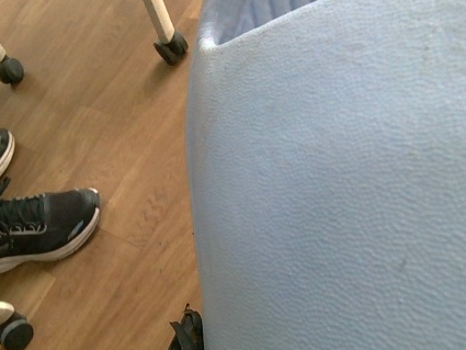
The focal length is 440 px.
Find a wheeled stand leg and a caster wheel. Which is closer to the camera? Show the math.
Wheeled stand leg: at (171, 45), depth ≈ 73.4 cm
Caster wheel: at (14, 332), depth ≈ 64.2 cm
Depths: 64.2 < 73.4
Closer to the camera: caster wheel
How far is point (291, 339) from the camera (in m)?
0.064
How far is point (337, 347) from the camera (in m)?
0.060
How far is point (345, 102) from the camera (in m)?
0.061
